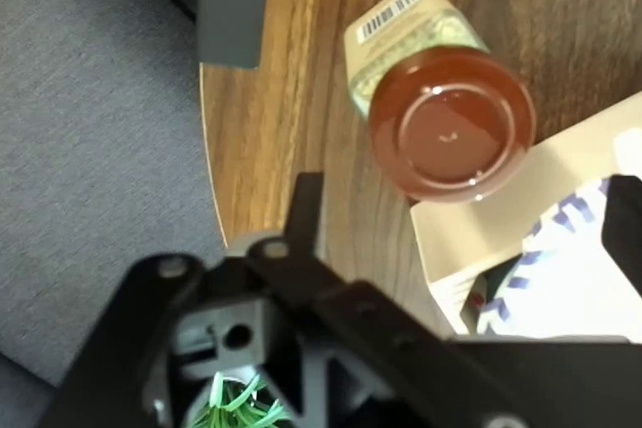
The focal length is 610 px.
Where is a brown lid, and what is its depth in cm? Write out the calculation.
Pixel: (451, 109)
Endpoints: (392, 67), (505, 180)
Size in pixels = √((505 − 392)² + (180 − 67)²) = 160 px
Physical size ≈ 5.0 cm
Distance = focal length × physical size / size in pixels = 610 × 5.0 / 160 = 19.1 cm
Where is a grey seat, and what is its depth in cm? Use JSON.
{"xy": [14, 167], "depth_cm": 95.6}
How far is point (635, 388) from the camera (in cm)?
8.6
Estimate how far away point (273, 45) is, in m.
0.260
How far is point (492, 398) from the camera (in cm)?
7.3
